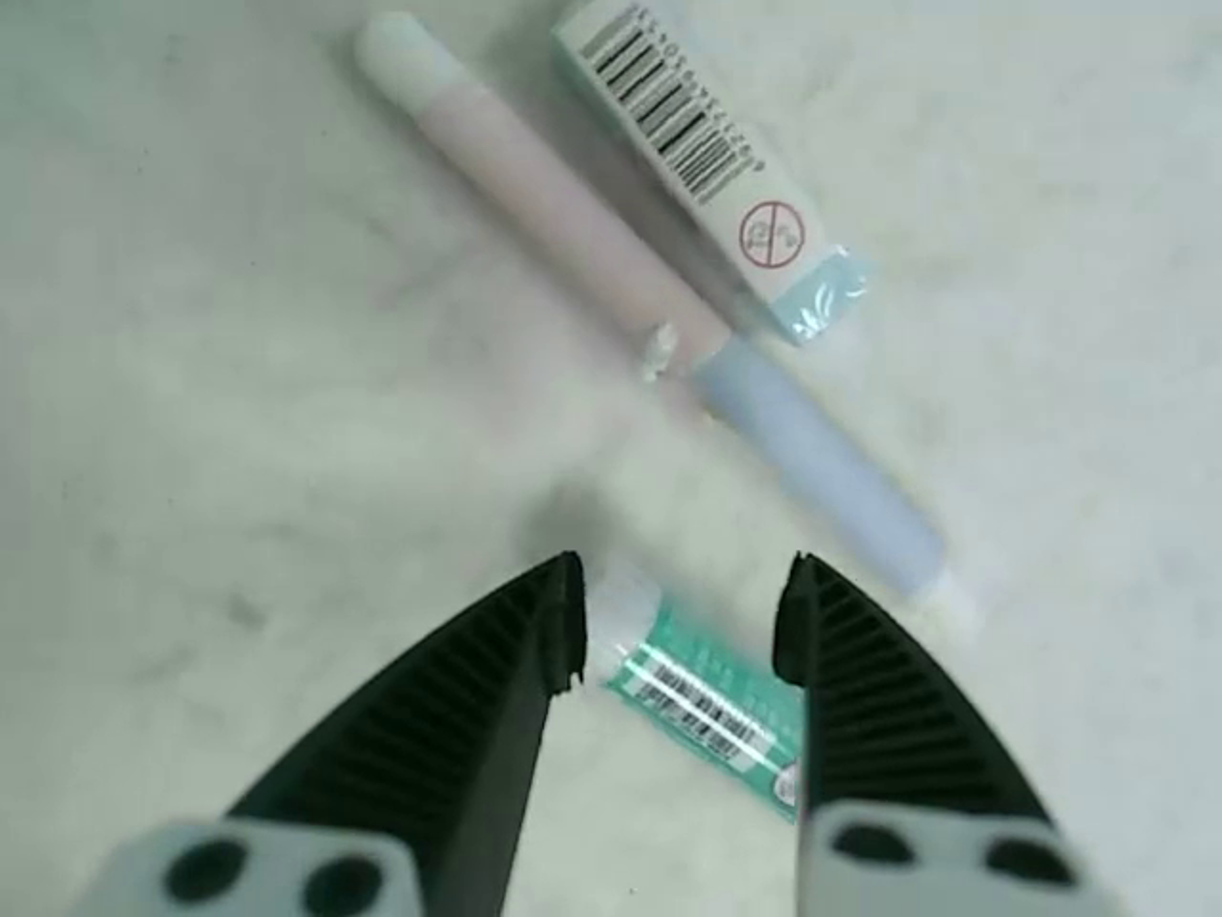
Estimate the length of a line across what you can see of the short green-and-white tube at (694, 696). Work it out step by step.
Physical size ≈ 1.8 cm
Edges: (670, 732), (728, 647)
Size in pixels = √((728 - 670)² + (732 - 647)²) = 103 px
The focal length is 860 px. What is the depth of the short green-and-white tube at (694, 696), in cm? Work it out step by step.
Distance = focal length × physical size / size in pixels = 860 × 1.8 / 103 = 15.0 cm
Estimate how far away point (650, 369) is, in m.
0.145
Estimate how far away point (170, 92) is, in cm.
13.3
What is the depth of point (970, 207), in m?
0.145
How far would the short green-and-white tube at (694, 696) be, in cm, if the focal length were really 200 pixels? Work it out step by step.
Distance = focal length × physical size / size in pixels = 200 × 1.8 / 103 = 3.5 cm
